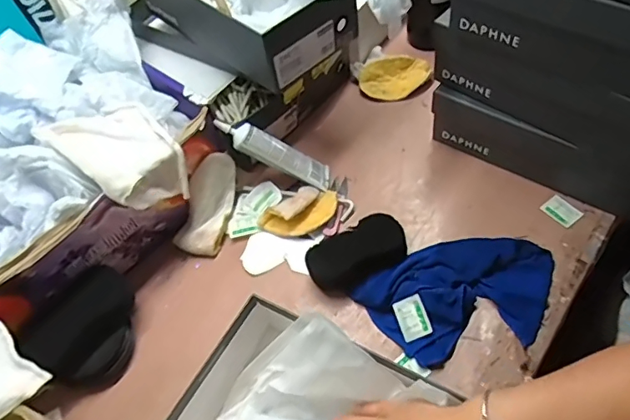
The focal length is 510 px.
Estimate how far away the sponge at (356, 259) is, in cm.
63.8
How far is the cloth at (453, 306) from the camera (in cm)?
59.7
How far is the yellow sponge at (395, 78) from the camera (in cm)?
82.8
